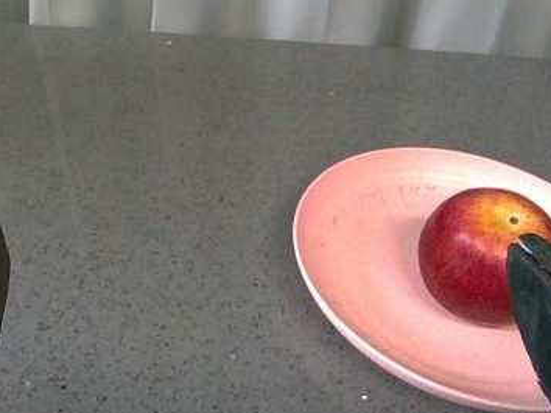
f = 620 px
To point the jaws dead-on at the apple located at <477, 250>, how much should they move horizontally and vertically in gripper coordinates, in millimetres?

153 right; 172 down

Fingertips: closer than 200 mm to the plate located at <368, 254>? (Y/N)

N

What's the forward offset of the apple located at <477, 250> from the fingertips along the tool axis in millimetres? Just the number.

192

